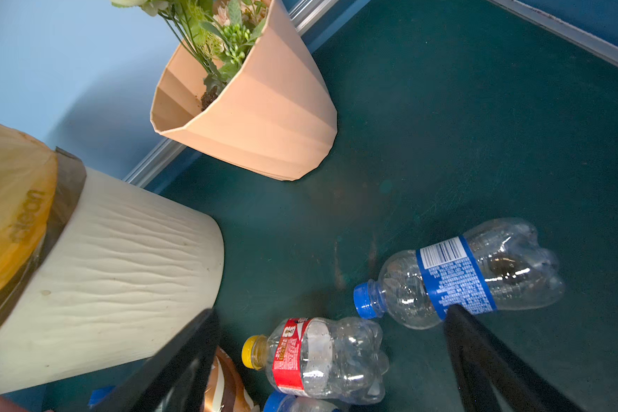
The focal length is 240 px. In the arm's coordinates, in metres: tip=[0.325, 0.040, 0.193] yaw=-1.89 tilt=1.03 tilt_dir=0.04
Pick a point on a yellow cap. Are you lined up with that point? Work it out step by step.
Yellow cap: at (246, 354)
Spot straight below the gripper: (402, 313)
Error right in the picture ≈ -0.177 m
Error up in the picture ≈ -0.037 m
Picture right, in the arm's axes = (cos(yaw), sin(yaw)) = (cos(-1.89), sin(-1.89)) = (-0.314, -0.949)
Picture up, in the arm's axes = (-sin(yaw), cos(yaw)) = (0.949, -0.314)
Move = error right × picture right + error up × picture up = -0.177 × (-0.314, -0.949) + (-0.037) × (0.949, -0.314) = (0.020, 0.180) m
Target = tip + move = (0.325, 0.040) + (0.020, 0.180) = (0.345, 0.220) m
Distance to move = √(0.020² + 0.180²) = 0.181 m
Lined up (within 0.02 m)? 0.181 ≥ 0.02, so no
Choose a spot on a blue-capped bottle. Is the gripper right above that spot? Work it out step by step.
Blue-capped bottle: at (490, 269)
Spot straight below the gripper: (402, 313)
Error right in the picture ≈ 0.070 m
Error up in the picture ≈ 0.027 m
Picture right, in the arm's axes = (cos(yaw), sin(yaw)) = (cos(-1.89), sin(-1.89)) = (-0.314, -0.949)
Picture up, in the arm's axes = (-sin(yaw), cos(yaw)) = (0.949, -0.314)
Move = error right × picture right + error up × picture up = 0.070 × (-0.314, -0.949) + 0.027 × (0.949, -0.314) = (0.004, -0.075) m
Target = tip + move = (0.325, 0.040) + (0.004, -0.075) = (0.329, -0.035) m
Distance to move = √(0.004² + (-0.075)²) = 0.075 m
Lined up (within 0.02 m)? 0.075 ≥ 0.02, so no
